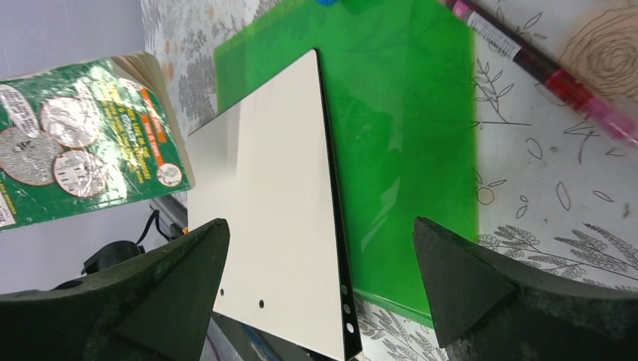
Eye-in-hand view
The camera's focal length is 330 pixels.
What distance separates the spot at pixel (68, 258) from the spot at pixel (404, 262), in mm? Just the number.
813
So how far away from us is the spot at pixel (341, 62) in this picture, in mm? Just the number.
237
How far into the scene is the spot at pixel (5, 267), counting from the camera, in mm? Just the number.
654
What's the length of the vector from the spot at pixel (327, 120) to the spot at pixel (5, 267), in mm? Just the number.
793
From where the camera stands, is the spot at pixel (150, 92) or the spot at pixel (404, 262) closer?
spot at pixel (404, 262)
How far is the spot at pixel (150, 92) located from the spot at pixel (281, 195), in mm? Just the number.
147
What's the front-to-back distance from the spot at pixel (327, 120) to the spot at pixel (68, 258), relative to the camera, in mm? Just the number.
474
